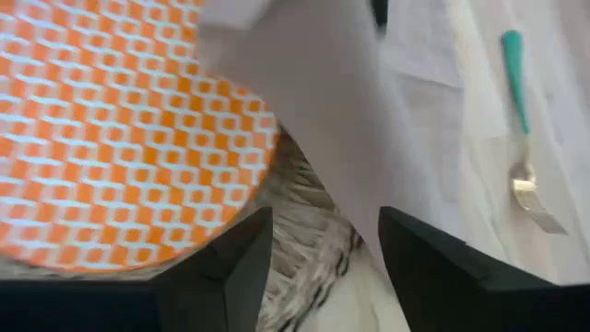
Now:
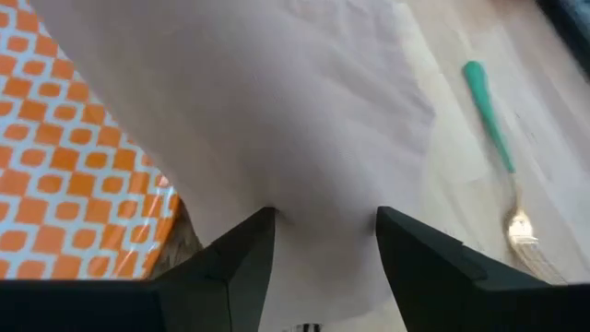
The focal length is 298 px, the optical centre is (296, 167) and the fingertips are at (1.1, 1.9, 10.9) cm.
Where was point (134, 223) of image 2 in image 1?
[246, 151]
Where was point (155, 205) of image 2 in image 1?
[260, 139]
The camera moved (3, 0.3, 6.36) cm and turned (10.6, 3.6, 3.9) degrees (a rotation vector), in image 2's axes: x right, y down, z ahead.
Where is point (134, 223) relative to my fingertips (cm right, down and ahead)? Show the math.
Same point in image 1: (246, 151)
Lens distortion: small
With the camera's turn undone = (246, 151) rotated by (-10.6, -3.6, -3.9) degrees = (227, 211)
Shift in x = 227 - 134 = 93 px
Pixels from centre = 227 - 296 = -69 px
Depth = (focal length × move right - pixels from centre × move ahead) / shift = (298 × 3 - (-69) × 6.36) / 93 = (894 - (-438.84)) / 93 = 1332.84 / 93 = 14.3 cm
Right of the camera = (x - centre x) × depth / focal length = (134 - 296) × 14.3 / 298 = -7.8 cm
Down from the camera = (y - centre y) × depth / focal length = (223 - 167) × 14.3 / 298 = 2.7 cm
Offset = (right, down, depth) - fingertips = (-7.8, 2.7, 14.3) - (1.1, 1.9, 10.9) = (-8.9, 0.8, 3.4) cm
Would the fingertips close on that exact spot? no
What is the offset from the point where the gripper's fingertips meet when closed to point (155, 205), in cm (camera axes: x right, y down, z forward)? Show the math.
Same point in image 1: (260, 139)
Lens distortion: small
With the camera's turn undone = (260, 139) rotated by (-10.6, -3.6, -3.9) degrees = (241, 197)
Shift in x = 241 - 155 = 86 px
Pixels from centre = 241 - 296 = -55 px
Depth = (focal length × move right - pixels from centre × move ahead) / shift = (298 × 3 - (-55) × 6.36) / 86 = (894 - (-349.8)) / 86 = 1243.8 / 86 = 14.5 cm
Right of the camera = (x - centre x) × depth / focal length = (155 - 296) × 14.5 / 298 = -6.9 cm
Down from the camera = (y - centre y) × depth / focal length = (205 - 167) × 14.5 / 298 = 1.8 cm
Offset = (right, down, depth) - fingertips = (-6.9, 1.8, 14.5) - (1.1, 1.9, 10.9) = (-8.0, -0.1, 3.6) cm
Would the fingertips close on that exact spot? no
